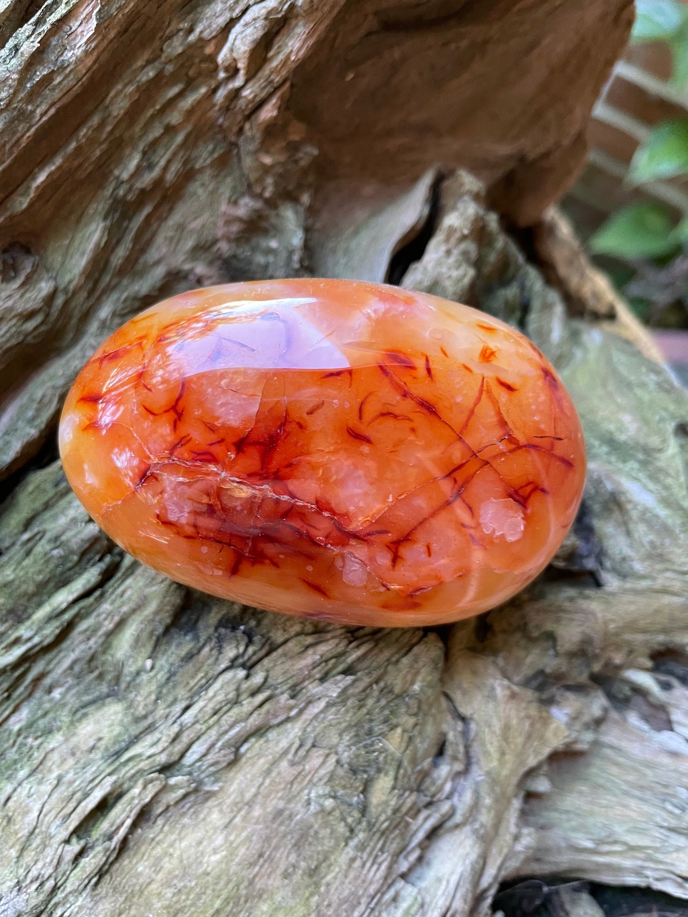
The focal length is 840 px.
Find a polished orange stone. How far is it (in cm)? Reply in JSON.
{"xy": [327, 448], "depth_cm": 10.8}
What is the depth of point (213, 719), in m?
0.117
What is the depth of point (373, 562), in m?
0.110
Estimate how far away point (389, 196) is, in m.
0.157
